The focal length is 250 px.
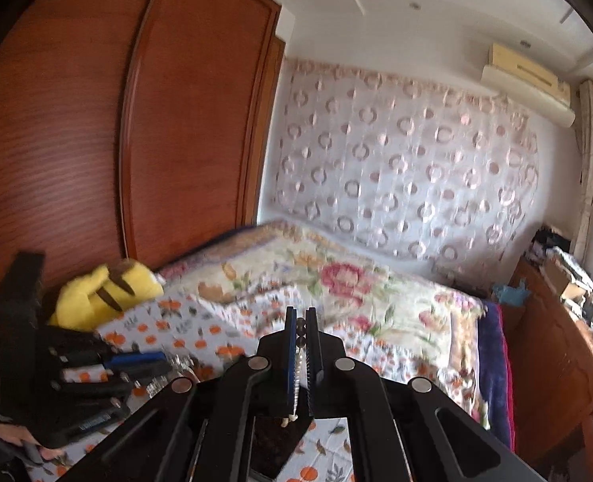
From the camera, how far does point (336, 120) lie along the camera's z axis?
1.892 m

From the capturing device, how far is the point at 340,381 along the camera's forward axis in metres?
0.072

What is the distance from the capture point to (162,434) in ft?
0.136

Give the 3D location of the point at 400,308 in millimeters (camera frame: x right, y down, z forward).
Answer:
(457, 291, 976)

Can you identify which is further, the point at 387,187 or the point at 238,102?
the point at 387,187

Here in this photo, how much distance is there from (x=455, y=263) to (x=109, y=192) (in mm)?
2282

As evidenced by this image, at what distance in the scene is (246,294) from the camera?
0.911m

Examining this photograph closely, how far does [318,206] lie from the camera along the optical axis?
2.211m

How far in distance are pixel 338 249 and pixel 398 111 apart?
48.94 inches

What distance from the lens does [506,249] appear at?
1.447m

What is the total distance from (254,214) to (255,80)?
153.3 cm

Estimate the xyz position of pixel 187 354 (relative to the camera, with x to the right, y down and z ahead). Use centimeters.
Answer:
(-17.7, 18.0, 33.5)

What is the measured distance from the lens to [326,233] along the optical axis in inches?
88.64

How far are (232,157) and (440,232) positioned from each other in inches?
64.65

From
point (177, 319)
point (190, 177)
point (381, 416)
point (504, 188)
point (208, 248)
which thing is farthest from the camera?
point (504, 188)

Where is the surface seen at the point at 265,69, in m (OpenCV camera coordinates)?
(-0.173, -0.939, 1.094)

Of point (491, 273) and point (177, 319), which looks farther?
point (491, 273)

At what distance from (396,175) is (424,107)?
2.063ft

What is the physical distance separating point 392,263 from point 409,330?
1255mm

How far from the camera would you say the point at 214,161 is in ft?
3.580

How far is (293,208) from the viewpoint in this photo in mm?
2341

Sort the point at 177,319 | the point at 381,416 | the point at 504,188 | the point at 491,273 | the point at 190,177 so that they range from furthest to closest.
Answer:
the point at 491,273, the point at 504,188, the point at 190,177, the point at 177,319, the point at 381,416

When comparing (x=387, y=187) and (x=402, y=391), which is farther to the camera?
(x=387, y=187)
